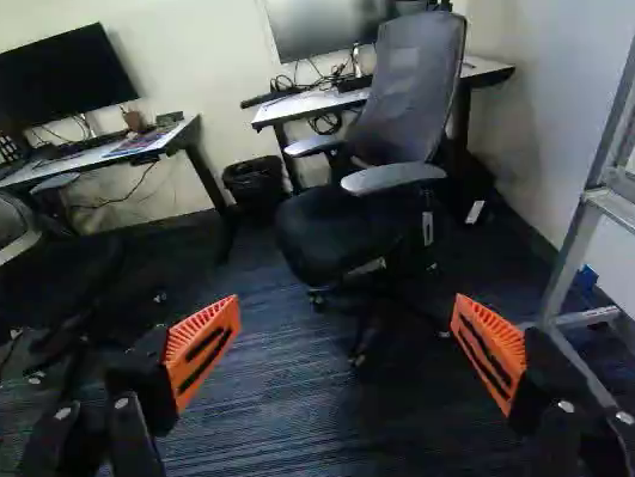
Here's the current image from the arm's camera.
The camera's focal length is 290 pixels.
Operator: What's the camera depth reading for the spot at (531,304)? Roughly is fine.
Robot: 112 centimetres
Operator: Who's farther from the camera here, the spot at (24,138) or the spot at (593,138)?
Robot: the spot at (24,138)
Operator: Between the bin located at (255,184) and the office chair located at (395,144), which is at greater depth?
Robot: the bin
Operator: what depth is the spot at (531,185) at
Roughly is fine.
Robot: 130 centimetres
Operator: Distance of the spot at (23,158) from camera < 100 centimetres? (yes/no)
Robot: no
